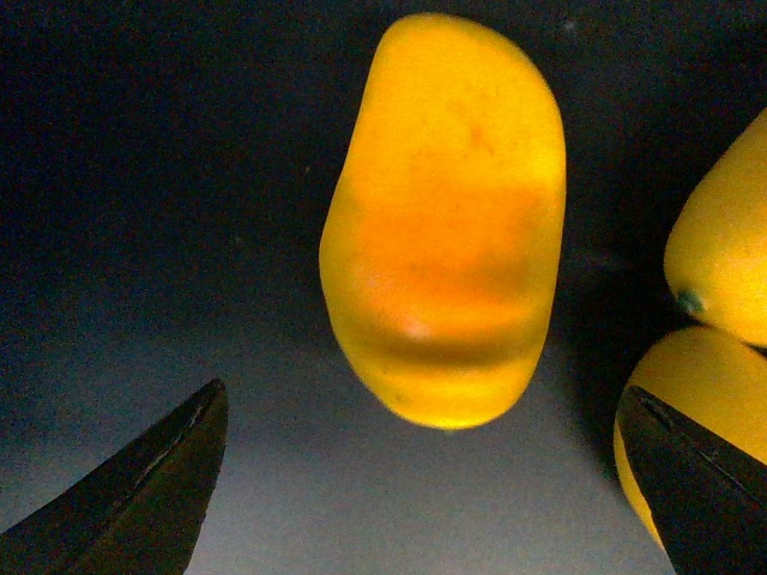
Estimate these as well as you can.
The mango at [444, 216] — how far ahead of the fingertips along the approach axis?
Approximately 1.1 inches

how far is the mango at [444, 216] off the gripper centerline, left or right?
Right: 0.2 inches

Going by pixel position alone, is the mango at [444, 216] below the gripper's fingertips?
No

